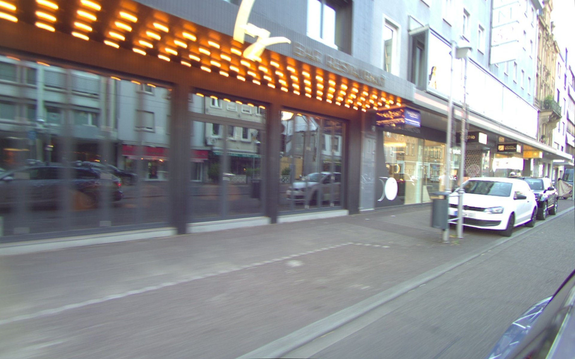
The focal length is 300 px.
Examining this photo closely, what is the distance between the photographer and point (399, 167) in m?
22.7

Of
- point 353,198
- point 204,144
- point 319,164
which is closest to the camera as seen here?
point 319,164

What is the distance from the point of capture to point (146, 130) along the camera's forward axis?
582cm

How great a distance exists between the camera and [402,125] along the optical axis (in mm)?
10030

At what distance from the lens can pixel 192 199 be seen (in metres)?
6.39

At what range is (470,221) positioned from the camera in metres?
7.60

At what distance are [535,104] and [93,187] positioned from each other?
2949 cm

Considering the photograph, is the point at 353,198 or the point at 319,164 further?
the point at 353,198

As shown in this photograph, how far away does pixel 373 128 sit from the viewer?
1049 centimetres

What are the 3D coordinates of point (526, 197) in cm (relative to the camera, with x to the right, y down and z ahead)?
(640, 53, 781)

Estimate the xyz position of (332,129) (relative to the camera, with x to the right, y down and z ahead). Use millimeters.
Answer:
(1536, -1417, 9330)

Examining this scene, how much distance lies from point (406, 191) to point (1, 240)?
13461mm

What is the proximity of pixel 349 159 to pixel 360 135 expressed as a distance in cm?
94

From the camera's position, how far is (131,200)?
5.79 m

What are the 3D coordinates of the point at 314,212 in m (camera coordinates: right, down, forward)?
(0.91, 1.04, 8.73)

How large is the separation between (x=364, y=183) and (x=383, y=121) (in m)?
2.08

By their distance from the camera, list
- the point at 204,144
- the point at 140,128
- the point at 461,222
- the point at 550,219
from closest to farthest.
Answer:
the point at 140,128
the point at 461,222
the point at 550,219
the point at 204,144

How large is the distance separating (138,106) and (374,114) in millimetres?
7627

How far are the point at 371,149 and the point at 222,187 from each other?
586 centimetres

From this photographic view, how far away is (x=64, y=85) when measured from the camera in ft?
16.2

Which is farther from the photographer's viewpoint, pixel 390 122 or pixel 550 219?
pixel 550 219

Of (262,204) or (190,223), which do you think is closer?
(190,223)

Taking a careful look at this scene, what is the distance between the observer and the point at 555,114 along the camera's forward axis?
29621 millimetres
